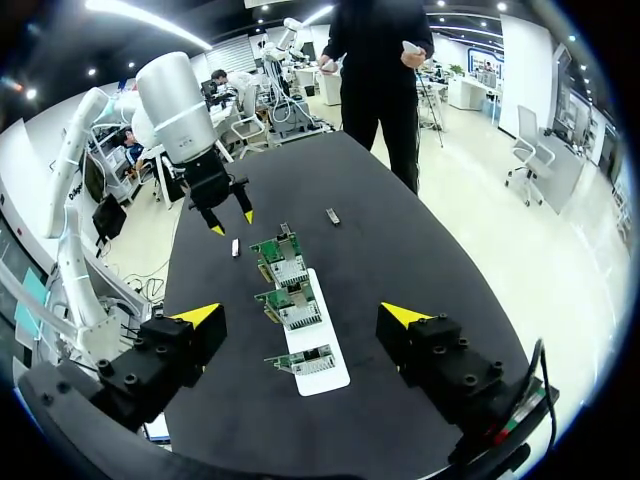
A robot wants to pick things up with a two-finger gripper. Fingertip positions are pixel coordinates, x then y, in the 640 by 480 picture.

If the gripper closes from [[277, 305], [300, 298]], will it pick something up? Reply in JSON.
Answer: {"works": false, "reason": "too_narrow"}

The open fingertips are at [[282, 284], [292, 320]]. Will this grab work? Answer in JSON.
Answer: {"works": true}

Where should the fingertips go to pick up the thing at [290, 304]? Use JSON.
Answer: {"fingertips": [[257, 310], [320, 288]]}

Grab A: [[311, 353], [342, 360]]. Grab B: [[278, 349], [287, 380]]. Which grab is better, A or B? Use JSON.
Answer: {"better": "B", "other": "finger_hits_object"}

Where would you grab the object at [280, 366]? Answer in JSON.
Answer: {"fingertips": [[265, 363], [344, 356]]}

